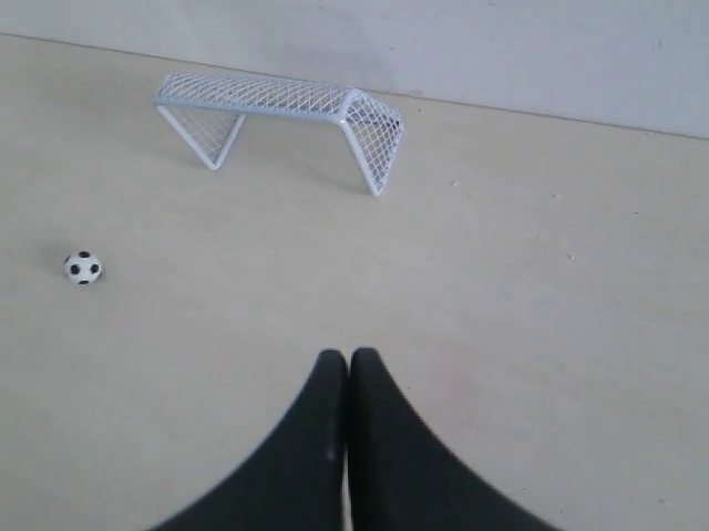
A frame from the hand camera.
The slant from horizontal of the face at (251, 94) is 17 deg.
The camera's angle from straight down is 29 deg.
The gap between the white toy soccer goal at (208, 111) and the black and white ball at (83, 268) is 5.9 in.
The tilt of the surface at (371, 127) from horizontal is 90 deg.
